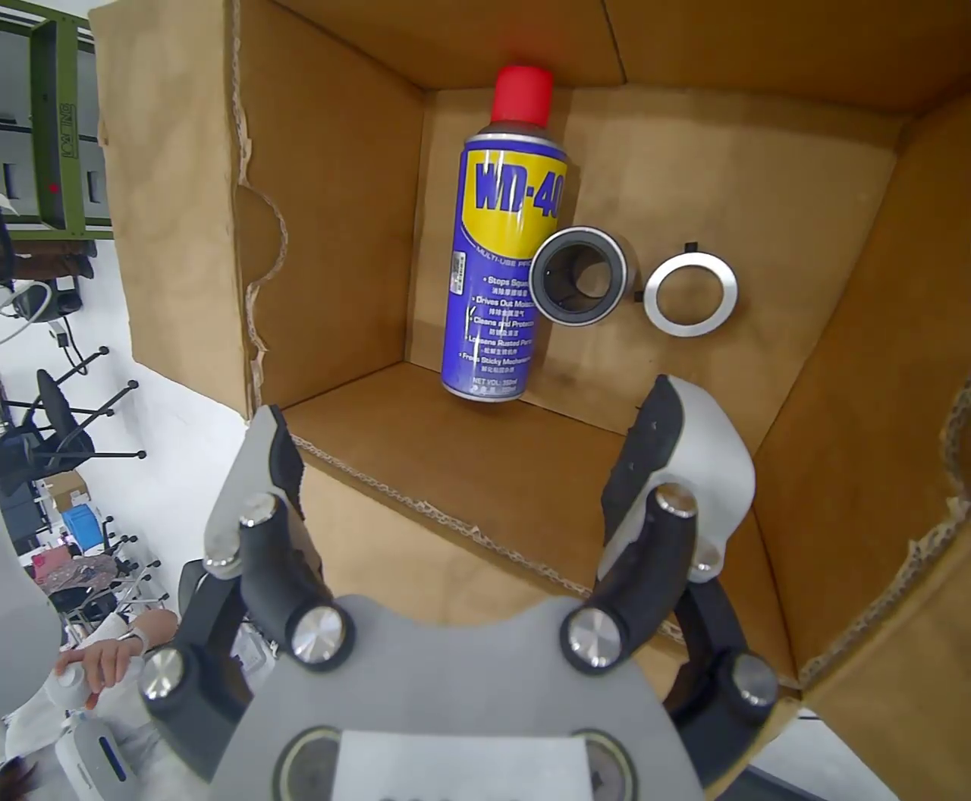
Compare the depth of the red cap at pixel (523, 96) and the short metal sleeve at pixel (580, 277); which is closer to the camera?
the red cap
